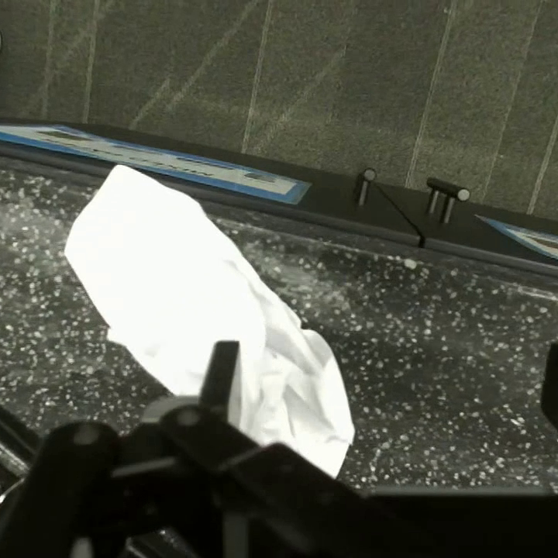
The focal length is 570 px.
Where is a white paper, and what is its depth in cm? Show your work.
Position in the image: (182, 297)
Endpoints: (90, 202), (338, 470)
Size in pixels = sqrt((338 - 90)**2 + (470 - 202)**2) = 365 px
Actual size ~ 14.1 cm
Depth = focal length * actual size / size in pixels = 570 * 14.1 / 365 = 22.0 cm
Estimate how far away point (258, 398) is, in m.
0.197
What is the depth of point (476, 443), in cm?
23.3
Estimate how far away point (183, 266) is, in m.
0.206
